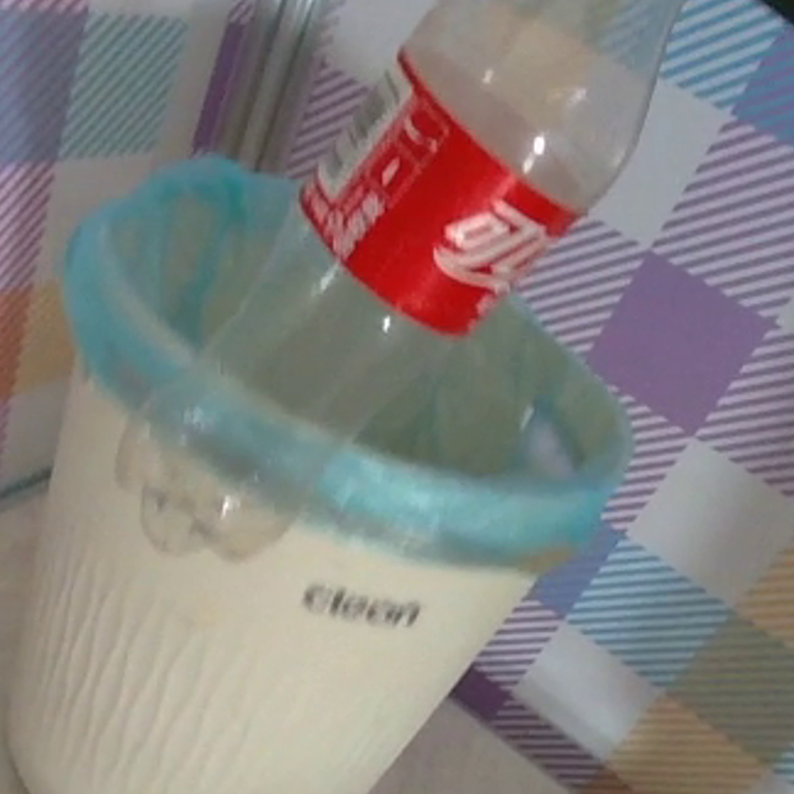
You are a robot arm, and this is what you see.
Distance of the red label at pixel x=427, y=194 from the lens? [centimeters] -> around 23.4 centimeters
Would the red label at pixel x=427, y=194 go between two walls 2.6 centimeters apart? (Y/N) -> N
